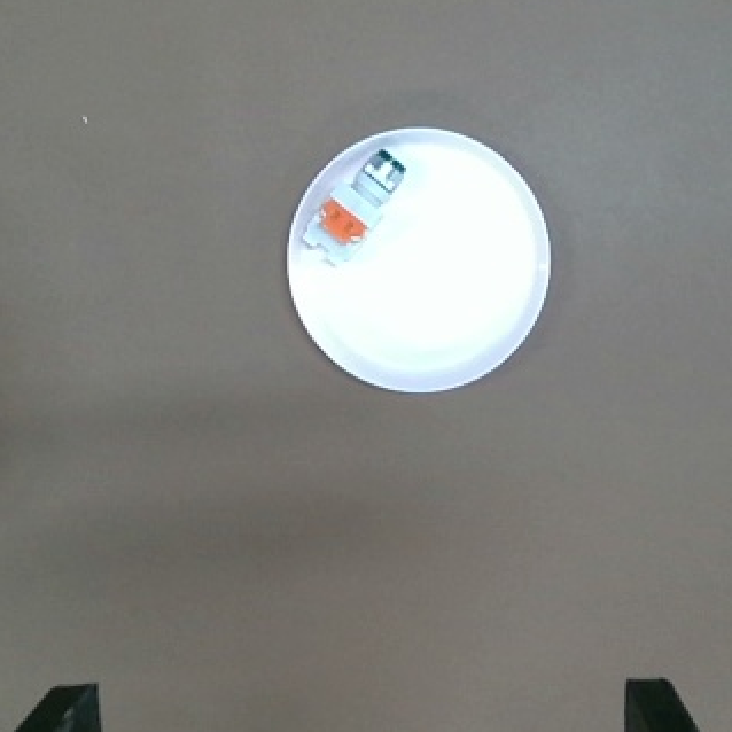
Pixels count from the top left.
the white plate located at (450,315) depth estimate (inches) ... 25.2
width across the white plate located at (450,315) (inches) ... 7.3
